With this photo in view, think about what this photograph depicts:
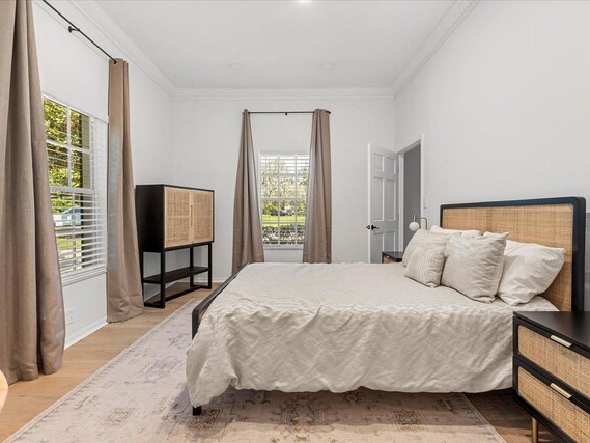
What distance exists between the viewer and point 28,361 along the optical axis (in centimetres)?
218

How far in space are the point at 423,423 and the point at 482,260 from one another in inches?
36.9

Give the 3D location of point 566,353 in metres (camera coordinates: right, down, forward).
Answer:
(1.05, 0.51, 1.33)

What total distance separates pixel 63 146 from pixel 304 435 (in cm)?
282

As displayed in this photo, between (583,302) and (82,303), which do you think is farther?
(82,303)

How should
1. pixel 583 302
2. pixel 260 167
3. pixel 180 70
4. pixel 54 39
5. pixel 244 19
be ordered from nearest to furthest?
1. pixel 583 302
2. pixel 54 39
3. pixel 244 19
4. pixel 180 70
5. pixel 260 167

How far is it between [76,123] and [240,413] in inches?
109

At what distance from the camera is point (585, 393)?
1.24 m

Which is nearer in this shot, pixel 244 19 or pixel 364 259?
pixel 244 19

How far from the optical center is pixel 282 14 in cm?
307

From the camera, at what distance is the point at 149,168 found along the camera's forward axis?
430 cm

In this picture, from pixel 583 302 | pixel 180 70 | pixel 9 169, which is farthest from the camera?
pixel 180 70

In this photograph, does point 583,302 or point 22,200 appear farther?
point 22,200

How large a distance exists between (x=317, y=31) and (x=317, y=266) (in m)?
2.29

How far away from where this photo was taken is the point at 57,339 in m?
2.33

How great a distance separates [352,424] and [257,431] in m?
0.48

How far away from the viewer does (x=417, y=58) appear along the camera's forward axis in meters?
3.86

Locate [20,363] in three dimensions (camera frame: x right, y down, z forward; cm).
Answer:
(-176, 91, 218)

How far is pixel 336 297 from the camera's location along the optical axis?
2007mm

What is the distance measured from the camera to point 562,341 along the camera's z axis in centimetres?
134

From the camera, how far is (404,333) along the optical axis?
1.75 m

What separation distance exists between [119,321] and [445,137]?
144 inches

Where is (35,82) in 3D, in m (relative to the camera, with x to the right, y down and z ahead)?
(-1.72, -0.92, 2.26)
